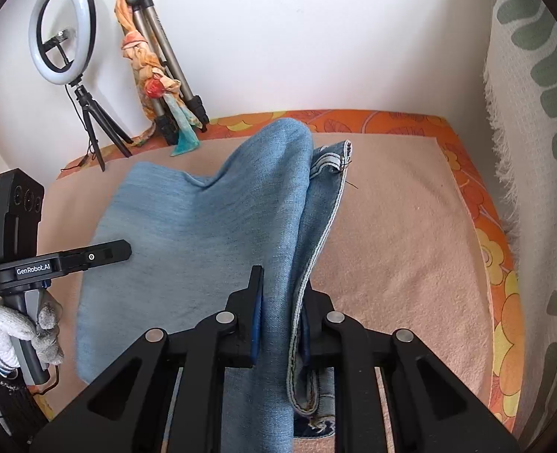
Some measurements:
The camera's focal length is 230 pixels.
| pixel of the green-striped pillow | Green-striped pillow not visible. |
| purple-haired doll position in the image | Not in the image. |
| range to the blanket located at [404, 241] | 0.20 m. |
| pants pixel | [207, 226] |
